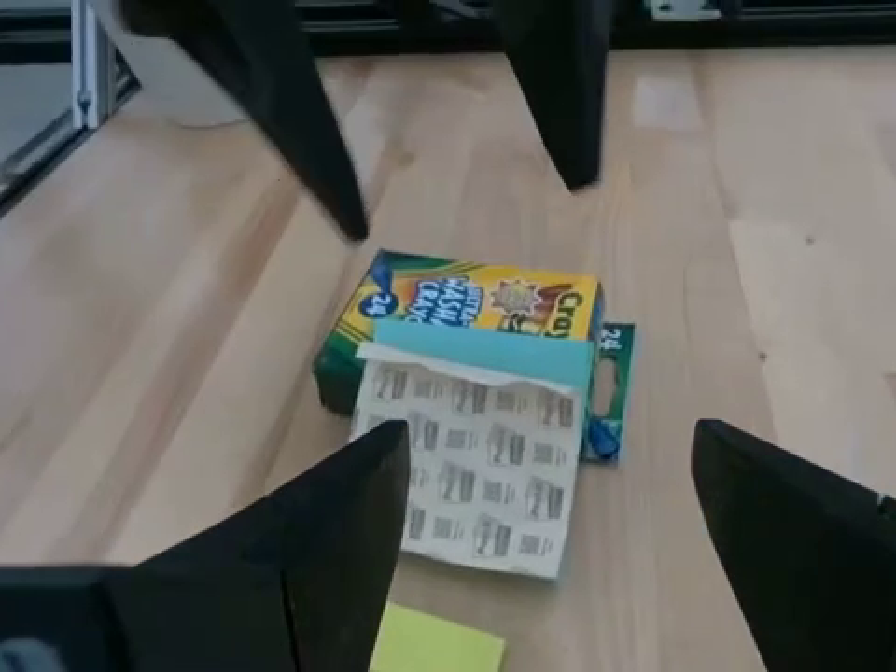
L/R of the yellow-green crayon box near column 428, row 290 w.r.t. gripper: left
